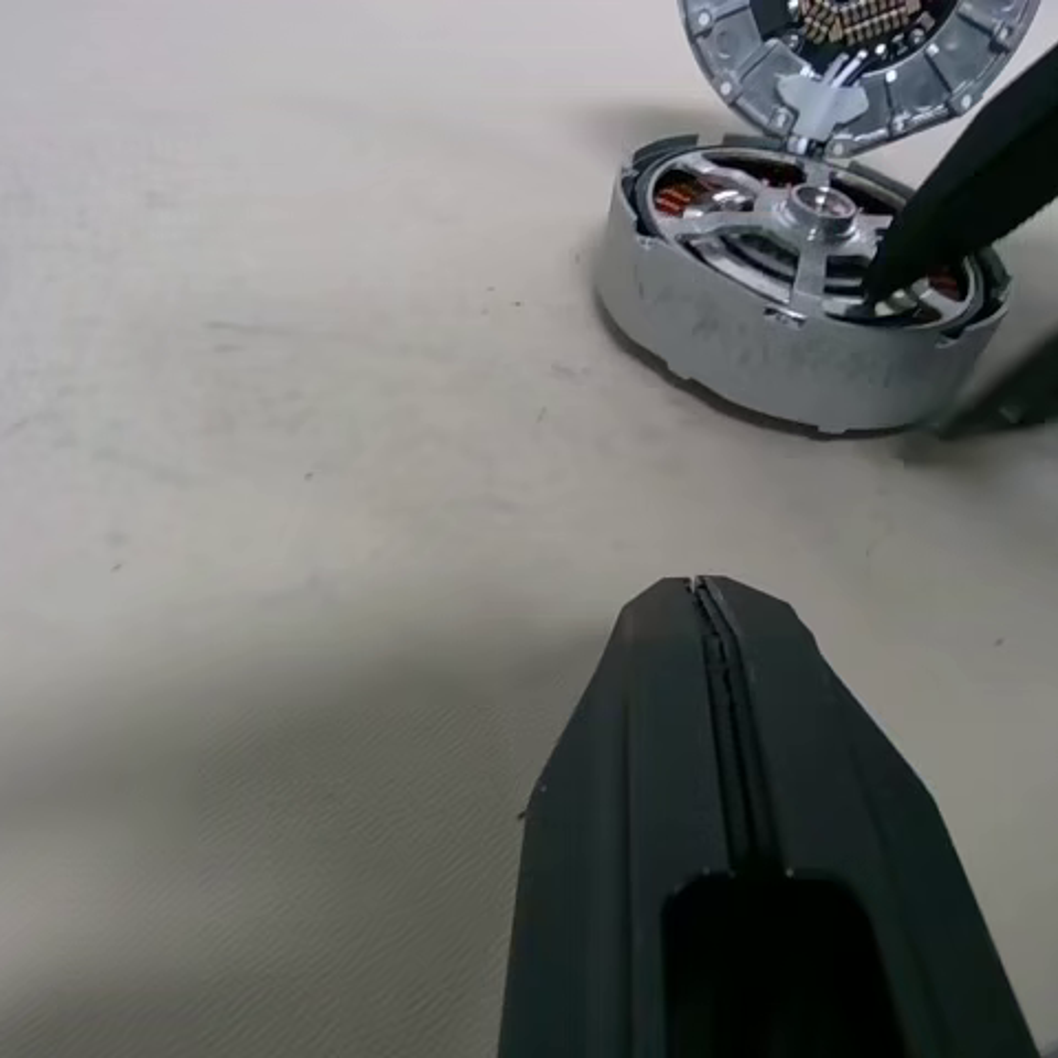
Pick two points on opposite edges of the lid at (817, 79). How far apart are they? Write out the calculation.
Physical span ≈ 6.0 cm
Opposite edges: (710, 79), (992, 79)
Apparent span = 992 - 710 = 282 px
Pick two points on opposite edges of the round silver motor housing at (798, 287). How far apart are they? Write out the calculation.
Physical span ≈ 7.7 cm
Opposite edges: (606, 232), (987, 341)
Apparent span = √((987 - 606)² + (341 - 232)²) = 396 px
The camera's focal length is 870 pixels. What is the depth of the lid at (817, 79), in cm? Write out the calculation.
Distance from the camera = focal length × physical span / apparent span = 870 × 6.0 / 282 = 18.5 cm
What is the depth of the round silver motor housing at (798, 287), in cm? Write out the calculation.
Distance from the camera = focal length × physical span / apparent span = 870 × 7.7 / 396 = 16.9 cm
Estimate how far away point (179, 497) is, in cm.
12.5
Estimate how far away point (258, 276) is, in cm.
16.7
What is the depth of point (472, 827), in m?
0.098
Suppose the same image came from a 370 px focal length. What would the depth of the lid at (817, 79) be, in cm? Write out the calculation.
Distance from the camera = focal length × physical span / apparent span = 370 × 6.0 / 282 = 7.9 cm
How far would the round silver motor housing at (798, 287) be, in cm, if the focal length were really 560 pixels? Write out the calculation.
Distance from the camera = focal length × physical span / apparent span = 560 × 7.7 / 396 = 10.9 cm
